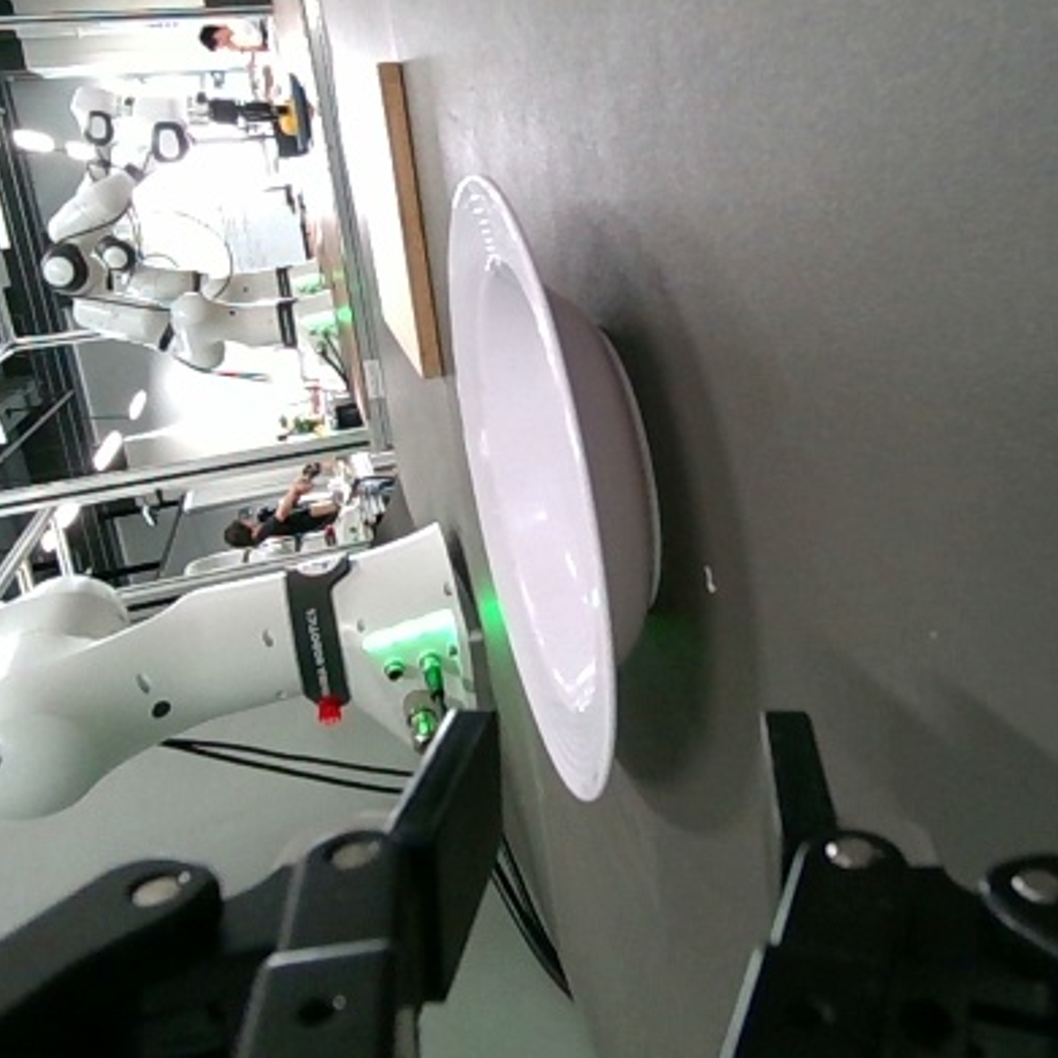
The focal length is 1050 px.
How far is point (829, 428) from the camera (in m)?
0.21
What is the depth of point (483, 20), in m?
0.46
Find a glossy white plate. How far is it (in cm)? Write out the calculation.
Position in the image: (599, 531)
Edge pixels: (507, 203), (614, 733)
Span in pixels = √((614 − 507)² + (733 − 203)²) = 541 px
Actual span ≈ 15.4 cm
Depth = focal length × actual span / span in pixels = 1050 × 15.4 / 541 = 29.9 cm
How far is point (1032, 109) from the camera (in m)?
0.14
